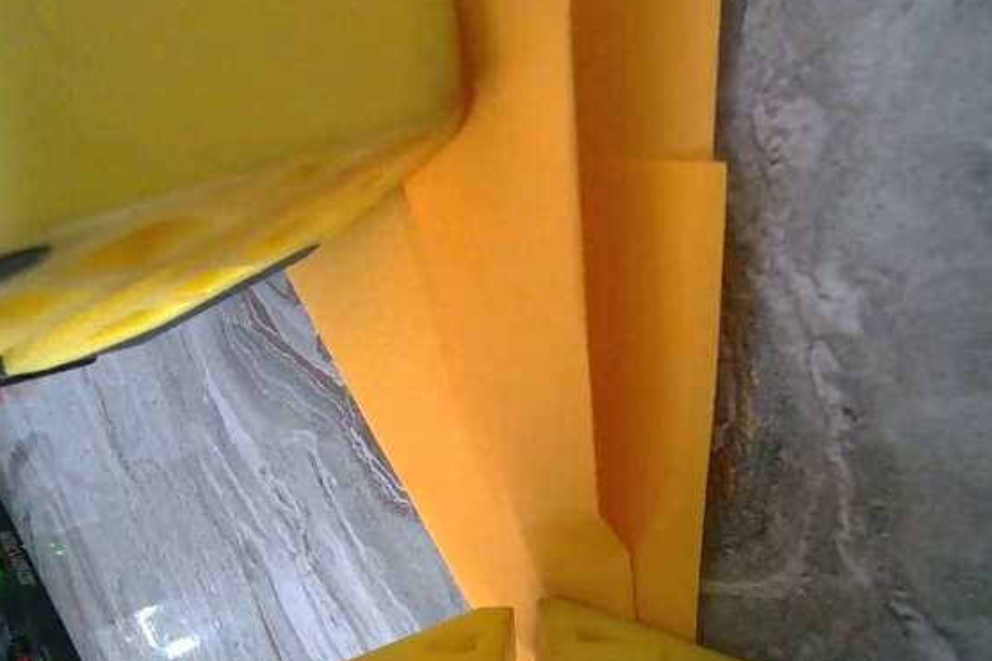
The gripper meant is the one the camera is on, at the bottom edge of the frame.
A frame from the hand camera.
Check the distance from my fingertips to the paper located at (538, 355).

Roughly 40 millimetres

